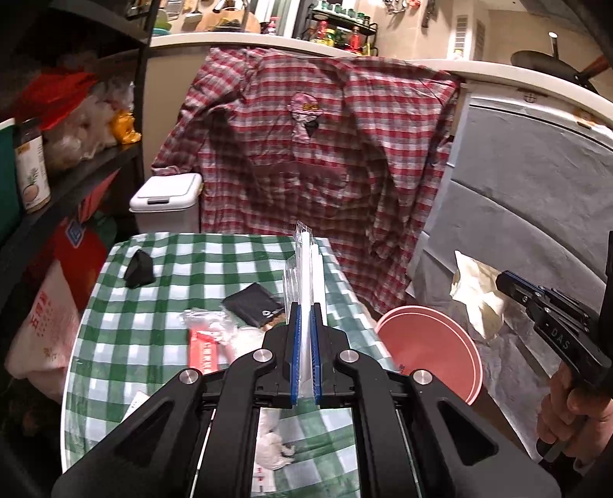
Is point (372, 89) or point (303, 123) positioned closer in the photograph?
point (372, 89)

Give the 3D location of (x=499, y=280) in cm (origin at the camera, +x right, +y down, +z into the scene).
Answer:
(18.3, 3.0, 16.8)

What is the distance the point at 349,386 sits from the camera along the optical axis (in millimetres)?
64

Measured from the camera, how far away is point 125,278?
0.306m

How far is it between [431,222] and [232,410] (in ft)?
1.972

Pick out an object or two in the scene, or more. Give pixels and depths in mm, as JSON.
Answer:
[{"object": "basin", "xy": [433, 346], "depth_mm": 457}, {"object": "white lidded bin", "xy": [165, 199], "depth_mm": 522}, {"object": "red box", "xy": [202, 350], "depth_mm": 244}, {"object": "green checked table", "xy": [160, 338], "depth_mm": 262}, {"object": "black pouch", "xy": [256, 303], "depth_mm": 353}, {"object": "plaid shirt", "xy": [318, 161], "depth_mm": 658}]

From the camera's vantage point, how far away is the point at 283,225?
0.837m

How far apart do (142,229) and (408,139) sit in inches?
29.16

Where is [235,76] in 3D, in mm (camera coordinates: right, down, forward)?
(-212, -516, 550)

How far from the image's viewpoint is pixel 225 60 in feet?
1.729

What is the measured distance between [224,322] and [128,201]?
2.271 ft

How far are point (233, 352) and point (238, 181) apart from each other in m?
0.652

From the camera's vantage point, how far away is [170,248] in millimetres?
417

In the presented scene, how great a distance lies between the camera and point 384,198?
0.587 metres

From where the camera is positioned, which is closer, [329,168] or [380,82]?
[380,82]

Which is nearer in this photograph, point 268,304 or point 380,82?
point 268,304

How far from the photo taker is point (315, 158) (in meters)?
0.658

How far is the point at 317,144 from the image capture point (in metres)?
0.644
